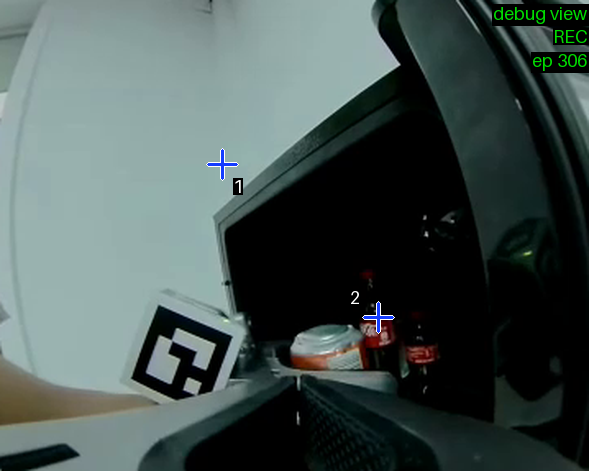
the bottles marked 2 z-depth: 37.5 cm
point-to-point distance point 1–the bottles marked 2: 91.1 cm
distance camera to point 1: 103.6 cm
